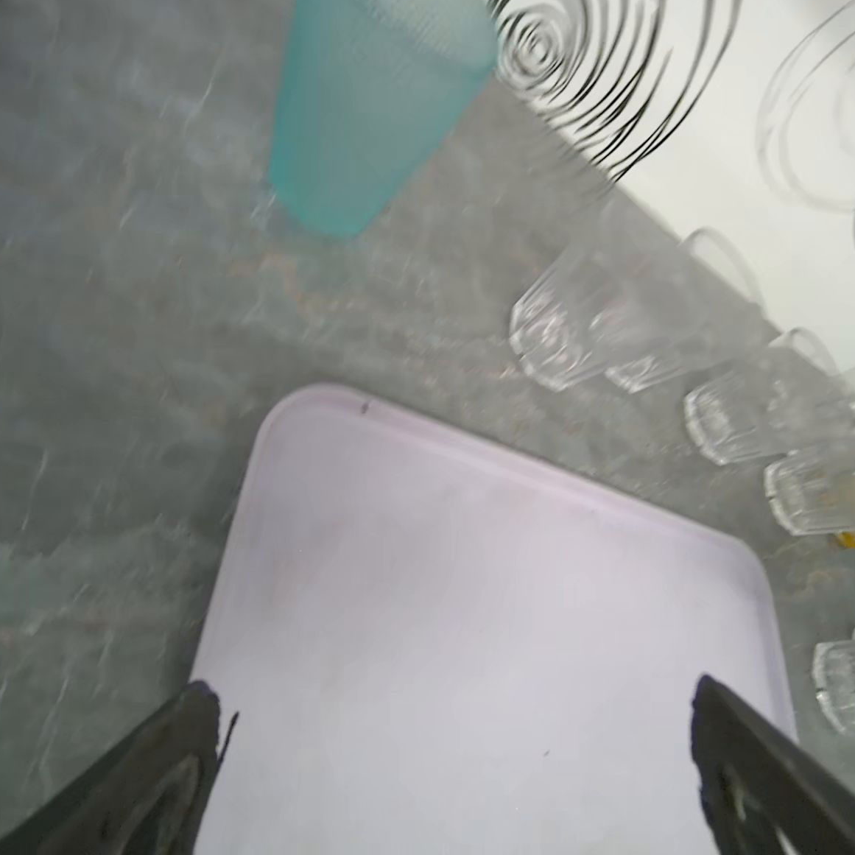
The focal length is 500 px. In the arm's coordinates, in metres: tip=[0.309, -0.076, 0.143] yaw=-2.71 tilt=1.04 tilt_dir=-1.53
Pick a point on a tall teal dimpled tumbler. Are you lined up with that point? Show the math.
Tall teal dimpled tumbler: pixel (390, 52)
Where the gripper would land, going straight down: (275, 697)
Gap right in the picture ≈ -0.018 m, ignoring height (the point only appears right of the landing spot because of the viewpoint)
Gap up in the picture ≈ 0.201 m
Picture right, in the arm's axes = (cos(yaw), sin(yaw)) = (cos(-2.71), sin(-2.71)) = (-0.908, -0.418)
Picture up, in the arm's axes = (-sin(yaw), cos(yaw)) = (0.418, -0.908)
Move = gap right × picture right + gap up × picture up = -0.018 × (-0.908, -0.418) + 0.201 × (0.418, -0.908) = (0.100, -0.175) m
Goal = tip + move = (0.309, -0.076) + (0.100, -0.175) = (0.409, -0.251) m
Length of the move = √(0.100² + (-0.175)²) = 0.202 m
Lined up (within 0.02 m)? 0.202 ≥ 0.02, so no
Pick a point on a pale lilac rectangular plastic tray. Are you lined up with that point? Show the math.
Pale lilac rectangular plastic tray: pixel (469, 623)
Where the gripper would land, going straight down: (275, 697)
Gap right in the picture ≈ 0.088 m
Gap up in the picture ≈ 0.028 m
Picture right, in the arm's axes = (cos(yaw), sin(yaw)) = (cos(-2.71), sin(-2.71)) = (-0.908, -0.418)
Picture up, in the arm's axes = (-sin(yaw), cos(yaw)) = (0.418, -0.908)
Move = gap right × picture right + gap up × picture up = 0.088 × (-0.908, -0.418) + 0.028 × (0.418, -0.908) = (-0.068, -0.062) m
Goal = tip + move = (0.309, -0.076) + (-0.068, -0.062) = (0.241, -0.138) m
Length of the move = √((-0.068)² + (-0.062)²) = 0.092 m
Lined up (within 0.02 m)? 0.092 ≥ 0.02, so no
